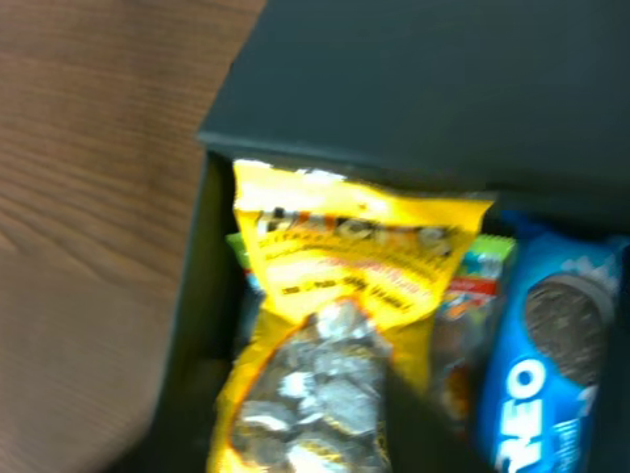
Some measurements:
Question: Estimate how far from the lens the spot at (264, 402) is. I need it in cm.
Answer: 16.0

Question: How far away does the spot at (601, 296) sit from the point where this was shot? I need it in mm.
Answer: 181

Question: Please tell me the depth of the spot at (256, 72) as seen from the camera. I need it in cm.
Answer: 19.8

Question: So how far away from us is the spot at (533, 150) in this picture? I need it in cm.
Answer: 15.8

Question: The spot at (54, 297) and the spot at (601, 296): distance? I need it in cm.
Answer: 31.7

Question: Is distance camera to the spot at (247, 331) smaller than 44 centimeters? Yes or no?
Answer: Yes

